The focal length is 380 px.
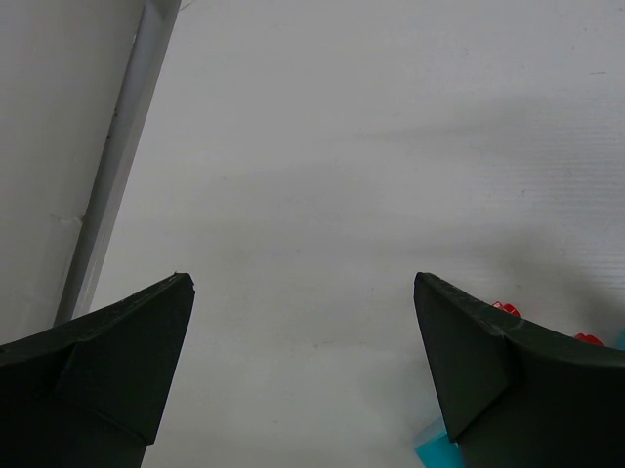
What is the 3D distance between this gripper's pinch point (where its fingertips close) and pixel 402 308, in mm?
127

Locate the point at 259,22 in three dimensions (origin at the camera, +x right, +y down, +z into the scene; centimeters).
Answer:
(-5.7, -22.2, 38.8)

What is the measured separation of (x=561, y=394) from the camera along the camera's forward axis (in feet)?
0.199

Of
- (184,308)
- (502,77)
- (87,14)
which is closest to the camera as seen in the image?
(184,308)

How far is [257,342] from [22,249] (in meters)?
0.254

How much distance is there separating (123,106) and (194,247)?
0.285 meters

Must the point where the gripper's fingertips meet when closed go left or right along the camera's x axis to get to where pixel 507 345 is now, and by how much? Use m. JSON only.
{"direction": "right", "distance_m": 0.045}

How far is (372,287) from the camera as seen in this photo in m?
0.264

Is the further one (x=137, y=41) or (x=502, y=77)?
(x=137, y=41)

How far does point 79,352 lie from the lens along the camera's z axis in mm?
81

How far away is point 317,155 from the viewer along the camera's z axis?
0.313 m

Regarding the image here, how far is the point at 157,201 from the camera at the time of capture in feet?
1.103

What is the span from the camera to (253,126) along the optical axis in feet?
1.116

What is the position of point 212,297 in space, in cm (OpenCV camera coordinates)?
(-7.8, 4.4, 29.0)

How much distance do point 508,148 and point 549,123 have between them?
3.5 centimetres

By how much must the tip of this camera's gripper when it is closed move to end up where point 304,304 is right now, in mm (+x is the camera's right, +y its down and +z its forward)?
(-2, 30, 122)

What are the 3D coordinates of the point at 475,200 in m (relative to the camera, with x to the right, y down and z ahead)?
(0.113, -0.028, 0.268)

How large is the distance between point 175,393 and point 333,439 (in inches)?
4.62

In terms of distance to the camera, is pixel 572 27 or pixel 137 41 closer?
pixel 572 27

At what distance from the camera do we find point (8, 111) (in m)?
0.341

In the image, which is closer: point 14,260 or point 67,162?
point 14,260

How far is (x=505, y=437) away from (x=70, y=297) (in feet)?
1.392

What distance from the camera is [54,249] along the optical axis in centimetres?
38.5

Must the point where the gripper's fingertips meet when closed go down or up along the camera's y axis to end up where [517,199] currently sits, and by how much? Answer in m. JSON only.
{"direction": "up", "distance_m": 0.044}

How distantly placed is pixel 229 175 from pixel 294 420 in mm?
200

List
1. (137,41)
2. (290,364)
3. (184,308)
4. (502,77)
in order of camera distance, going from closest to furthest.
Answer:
(184,308) → (290,364) → (502,77) → (137,41)

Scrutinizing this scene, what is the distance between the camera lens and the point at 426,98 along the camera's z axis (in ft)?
1.010
